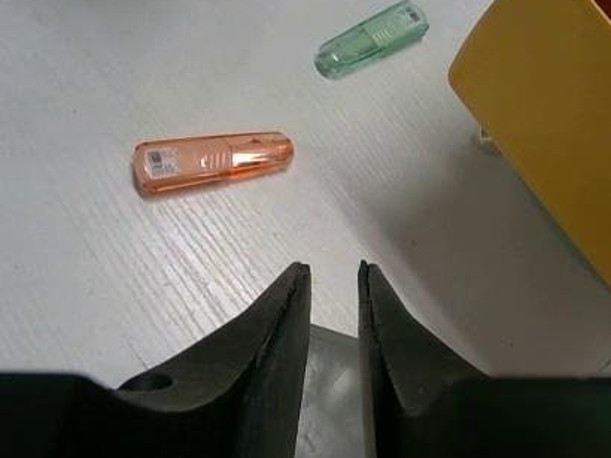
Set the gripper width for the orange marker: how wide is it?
It measures about 2.5 centimeters.
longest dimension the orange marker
It comes to about 8.3 centimeters.
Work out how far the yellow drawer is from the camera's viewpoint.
I'd estimate 21.8 centimeters.
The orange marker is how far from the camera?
Maybe 29.8 centimeters.
